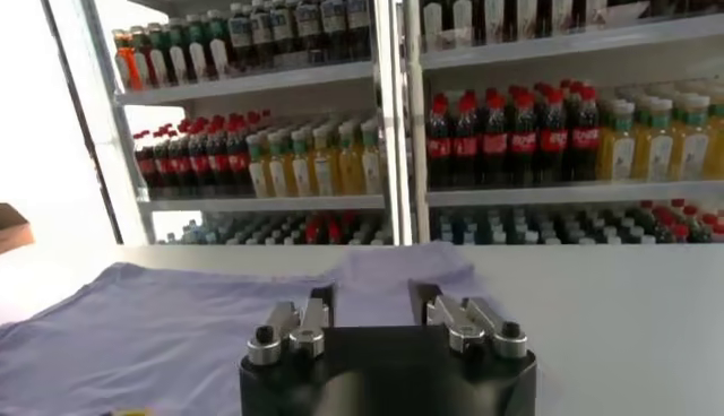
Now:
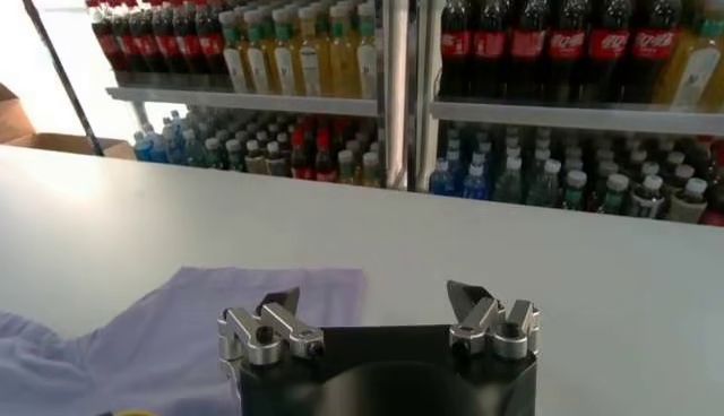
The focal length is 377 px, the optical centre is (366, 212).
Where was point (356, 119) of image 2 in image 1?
[360, 214]
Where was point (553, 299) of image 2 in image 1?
[550, 292]
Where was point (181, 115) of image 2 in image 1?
[198, 224]
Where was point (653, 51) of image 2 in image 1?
[587, 142]
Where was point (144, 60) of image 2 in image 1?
[177, 177]
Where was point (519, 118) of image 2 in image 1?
[498, 199]
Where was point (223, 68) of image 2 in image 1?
[247, 178]
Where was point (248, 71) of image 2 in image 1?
[269, 180]
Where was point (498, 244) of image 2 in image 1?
[505, 268]
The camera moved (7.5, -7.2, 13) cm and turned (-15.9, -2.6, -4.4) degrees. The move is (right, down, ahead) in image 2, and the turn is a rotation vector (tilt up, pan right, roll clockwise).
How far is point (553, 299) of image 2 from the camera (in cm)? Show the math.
In image 1: (550, 292)
Lens distortion: small
With the camera's turn undone = (550, 292) rotated by (15.9, 2.6, 4.4) degrees = (564, 201)
Parallax in y = 201 - 299 = -98 px
Pixels from centre = 201 - 212 = -11 px
Depth = (focal length * move down - pixels from centre * move ahead) / parallax = (377 * (-7.2) - (-11) * 13) / (-98) = (-2714.4 - (-143)) / (-98) = -2571.4 / (-98) = 26.2 cm
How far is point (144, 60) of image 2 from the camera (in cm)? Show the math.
In image 1: (177, 177)
Lens distortion: small
With the camera's turn undone = (177, 177) rotated by (15.9, 2.6, 4.4) degrees = (193, 53)
Parallax in x = 193 - 144 = 49 px
Pixels from centre = 193 - 366 = -173 px
Depth = (focal length * move right - pixels from centre * move ahead) / parallax = (377 * 7.5 - (-173) * 13) / 49 = (2827.5 - (-2249)) / 49 = 5076.5 / 49 = 103.6 cm
